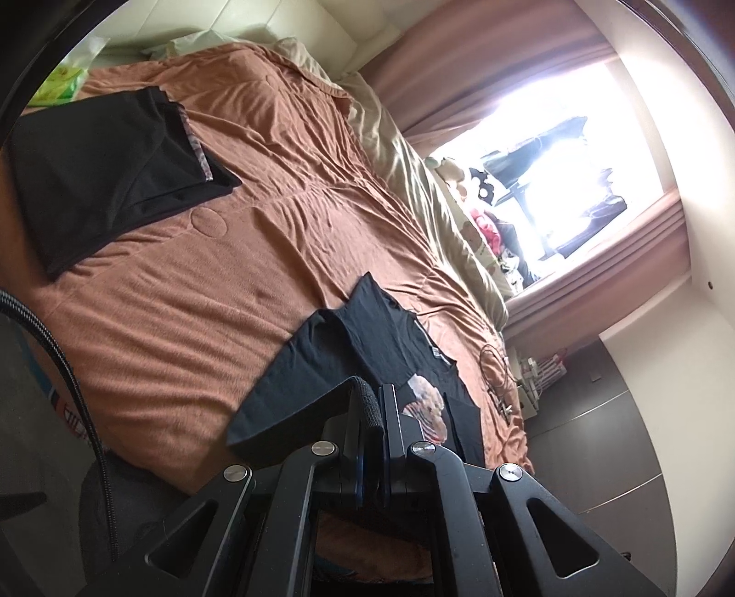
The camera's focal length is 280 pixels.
[request] What's farther from the viewpoint: the black T-shirt at pixel (368, 349) or the surface at (427, 453)?
[reply] The black T-shirt at pixel (368, 349).
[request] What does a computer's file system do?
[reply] It organises how files are stored on and retrieved from a storage device.
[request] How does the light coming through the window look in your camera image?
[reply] Very bright and overexposed
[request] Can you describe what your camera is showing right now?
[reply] My black gripper is over a bed with an orange-brown cover, where a dark shirt with a printed design and a folded dark garment lie, with a bright curtained window beyond.
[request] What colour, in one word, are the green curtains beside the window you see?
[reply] Pink
[request] Which one's nearer, the surface at (399, 139) or the surface at (234, 425)?
[reply] The surface at (234, 425).
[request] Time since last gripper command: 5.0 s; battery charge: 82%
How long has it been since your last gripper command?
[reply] 5.0 seconds
